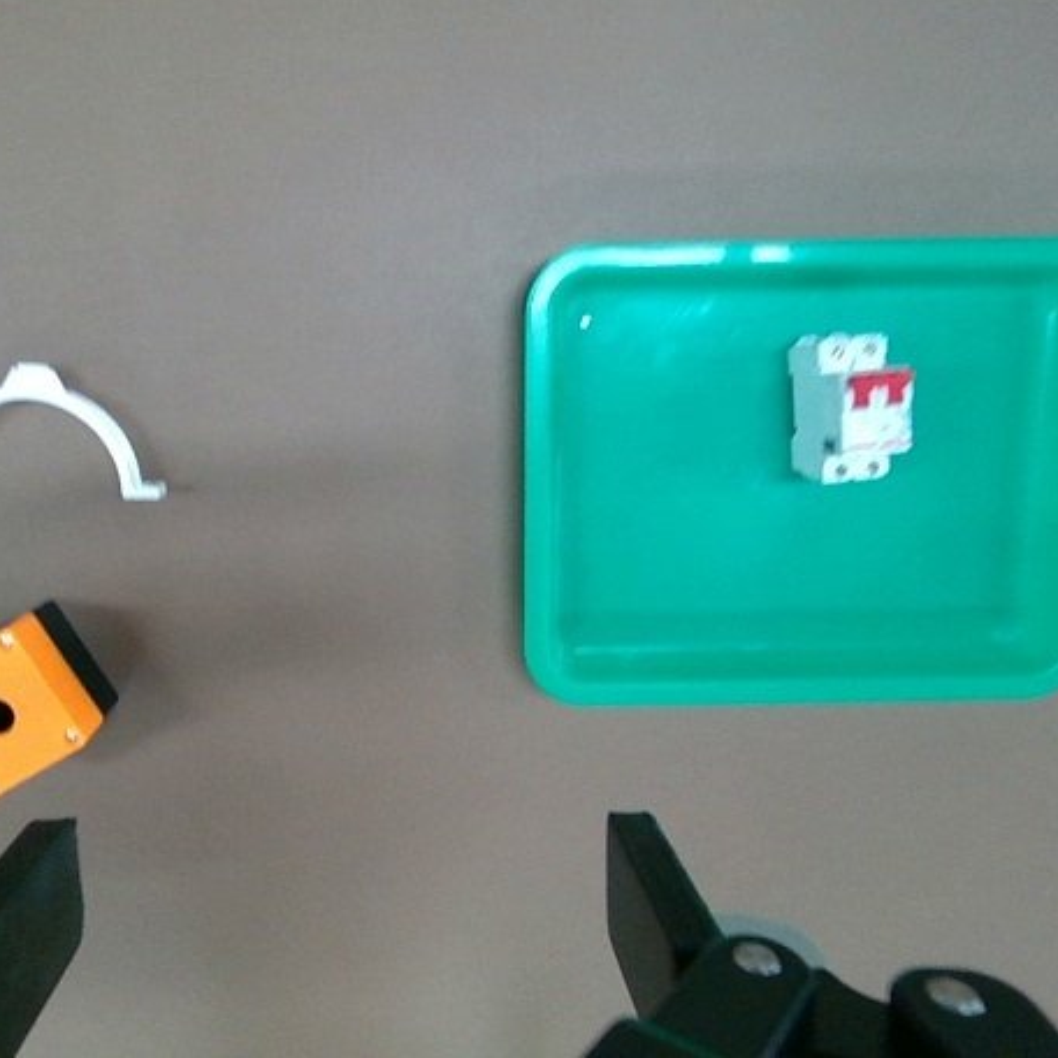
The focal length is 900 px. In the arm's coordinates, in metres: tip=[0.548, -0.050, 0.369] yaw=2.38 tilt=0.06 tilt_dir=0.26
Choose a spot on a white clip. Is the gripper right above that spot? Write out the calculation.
White clip: pixel (33, 383)
Spot straight below the gripper: (396, 502)
Error right in the picture ≈ -0.206 m
Error up in the picture ≈ 0.073 m
Picture right, in the arm's axes = (cos(yaw), sin(yaw)) = (cos(2.38), sin(2.38)) = (-0.724, 0.690)
Picture up, in the arm's axes = (-sin(yaw), cos(yaw)) = (-0.690, -0.724)
Move = error right * picture right + error up * picture up = -0.206 * (-0.724, 0.690) + 0.073 * (-0.690, -0.724) = (0.099, -0.195) m
New position = tip + move = (0.548, -0.050) + (0.099, -0.195) = (0.647, -0.245) m
Length of the move = sqrt(0.099^2 + (-0.195)^2) = 0.219 m
Lined up (within 0.02 m)? 0.219 >= 0.02, so no
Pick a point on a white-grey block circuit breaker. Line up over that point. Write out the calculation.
White-grey block circuit breaker: pixel (852, 397)
Spot straight below the gripper: (396, 502)
Error right in the picture ≈ 0.235 m
Error up in the picture ≈ 0.062 m
Picture right, in the arm's axes = (cos(yaw), sin(yaw)) = (cos(2.38), sin(2.38)) = (-0.724, 0.690)
Picture up, in the arm's axes = (-sin(yaw), cos(yaw)) = (-0.690, -0.724)
Move = error right * picture right + error up * picture up = 0.235 * (-0.724, 0.690) + 0.062 * (-0.690, -0.724) = (-0.213, 0.117) m
New position = tip + move = (0.548, -0.050) + (-0.213, 0.117) = (0.335, 0.067) m
Length of the move = sqrt((-0.213)^2 + 0.117^2) = 0.243 m
Lined up before moving (within 0.02 m)? 0.243 >= 0.02, so no
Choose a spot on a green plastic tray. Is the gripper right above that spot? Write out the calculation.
Green plastic tray: pixel (699, 571)
Spot straight below the gripper: (396, 502)
Error right in the picture ≈ 0.182 m
Error up in the picture ≈ -0.045 m
Picture right, in the arm's axes = (cos(yaw), sin(yaw)) = (cos(2.38), sin(2.38)) = (-0.724, 0.690)
Picture up, in the arm's axes = (-sin(yaw), cos(yaw)) = (-0.690, -0.724)
Move = error right * picture right + error up * picture up = 0.182 * (-0.724, 0.690) + (-0.045) * (-0.690, -0.724) = (-0.101, 0.158) m
New position = tip + move = (0.548, -0.050) + (-0.101, 0.158) = (0.447, 0.108) m
Length of the move = sqrt((-0.101)^2 + 0.158^2) = 0.188 m
Lined up (within 0.02 m)? 0.188 >= 0.02, so no
